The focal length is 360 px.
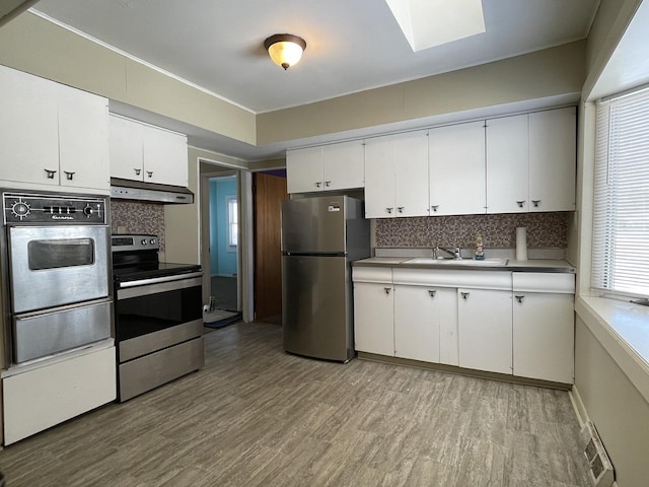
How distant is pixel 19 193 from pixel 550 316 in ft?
11.7

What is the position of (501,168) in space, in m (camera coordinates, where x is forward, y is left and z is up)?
(3.00, -1.48, 0.62)

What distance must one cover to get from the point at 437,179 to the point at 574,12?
1441 millimetres

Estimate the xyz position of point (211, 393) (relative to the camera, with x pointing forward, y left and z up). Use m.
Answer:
(2.77, 0.87, -1.16)

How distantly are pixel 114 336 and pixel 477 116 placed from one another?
3299mm

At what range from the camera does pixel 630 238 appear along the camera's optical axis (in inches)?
79.7

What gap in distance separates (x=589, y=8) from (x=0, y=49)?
338 centimetres

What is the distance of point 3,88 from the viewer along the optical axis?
198 cm

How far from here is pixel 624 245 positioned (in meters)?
2.08

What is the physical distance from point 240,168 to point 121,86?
2.23 metres

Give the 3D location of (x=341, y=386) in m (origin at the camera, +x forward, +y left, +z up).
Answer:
(2.88, -0.13, -1.15)

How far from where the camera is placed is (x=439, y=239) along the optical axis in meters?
3.60

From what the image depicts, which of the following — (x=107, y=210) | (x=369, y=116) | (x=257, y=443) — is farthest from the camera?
(x=369, y=116)

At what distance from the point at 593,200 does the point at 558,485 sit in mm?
1701

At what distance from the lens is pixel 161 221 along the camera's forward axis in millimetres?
3721

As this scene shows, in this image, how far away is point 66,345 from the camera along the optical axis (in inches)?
89.0

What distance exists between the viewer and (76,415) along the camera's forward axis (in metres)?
2.33

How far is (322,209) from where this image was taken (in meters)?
3.38

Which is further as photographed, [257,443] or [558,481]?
[257,443]

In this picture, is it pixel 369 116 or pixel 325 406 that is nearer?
pixel 325 406

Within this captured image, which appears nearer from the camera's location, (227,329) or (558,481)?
(558,481)

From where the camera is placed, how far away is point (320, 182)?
3.84 meters

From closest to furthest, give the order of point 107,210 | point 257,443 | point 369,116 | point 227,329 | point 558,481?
1. point 558,481
2. point 257,443
3. point 107,210
4. point 369,116
5. point 227,329
